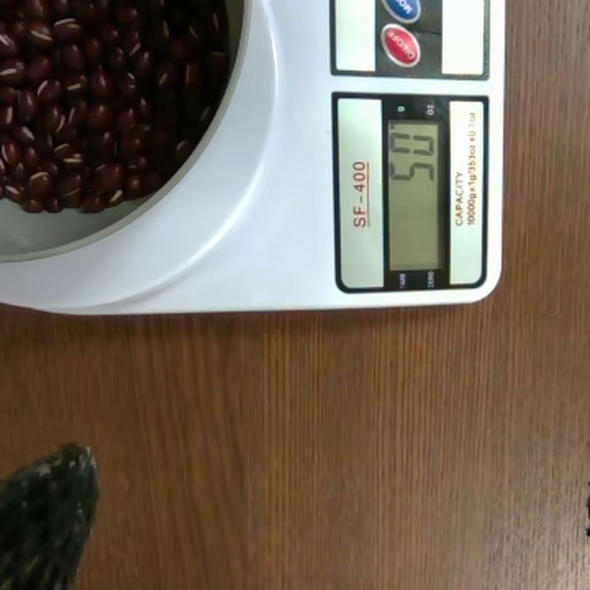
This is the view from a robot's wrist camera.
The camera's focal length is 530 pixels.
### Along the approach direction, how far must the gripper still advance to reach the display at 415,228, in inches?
4.4 in

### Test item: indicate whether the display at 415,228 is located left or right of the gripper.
right

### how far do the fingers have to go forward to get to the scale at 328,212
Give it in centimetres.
10.8 cm

